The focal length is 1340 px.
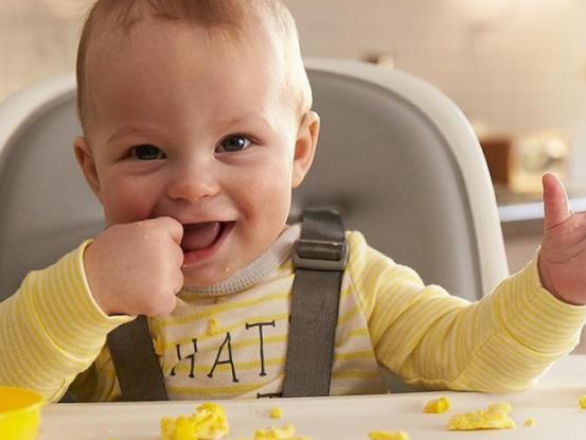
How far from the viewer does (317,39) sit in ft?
11.0

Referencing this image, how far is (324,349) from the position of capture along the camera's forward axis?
1.12 meters

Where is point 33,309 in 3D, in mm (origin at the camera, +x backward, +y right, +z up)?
(-927, -180, -62)

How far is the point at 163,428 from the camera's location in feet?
2.60

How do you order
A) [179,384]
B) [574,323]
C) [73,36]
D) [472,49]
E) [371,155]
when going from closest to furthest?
[574,323], [179,384], [371,155], [73,36], [472,49]

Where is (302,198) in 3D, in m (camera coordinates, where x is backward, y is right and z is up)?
(-1.35, 0.01, 0.02)

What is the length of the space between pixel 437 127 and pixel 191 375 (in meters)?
0.39

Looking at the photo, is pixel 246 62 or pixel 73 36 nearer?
pixel 246 62

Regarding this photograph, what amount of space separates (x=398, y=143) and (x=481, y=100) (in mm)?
2495

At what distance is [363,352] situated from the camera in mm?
1139

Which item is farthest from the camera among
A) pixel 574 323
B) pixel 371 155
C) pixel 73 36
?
pixel 73 36

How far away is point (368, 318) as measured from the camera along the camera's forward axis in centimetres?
115

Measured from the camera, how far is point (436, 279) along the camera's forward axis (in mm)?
1285

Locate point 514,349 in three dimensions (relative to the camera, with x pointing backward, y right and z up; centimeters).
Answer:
(-96, 16, -9)

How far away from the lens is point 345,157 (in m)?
1.35

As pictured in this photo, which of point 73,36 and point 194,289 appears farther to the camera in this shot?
point 73,36

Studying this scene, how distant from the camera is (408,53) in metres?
3.58

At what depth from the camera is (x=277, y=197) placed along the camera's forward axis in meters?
1.03

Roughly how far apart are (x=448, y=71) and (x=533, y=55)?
0.39 m

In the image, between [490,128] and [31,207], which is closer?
[31,207]

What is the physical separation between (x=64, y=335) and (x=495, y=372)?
31 cm

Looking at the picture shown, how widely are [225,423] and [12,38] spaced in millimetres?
2031

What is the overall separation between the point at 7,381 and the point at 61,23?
1.93 m
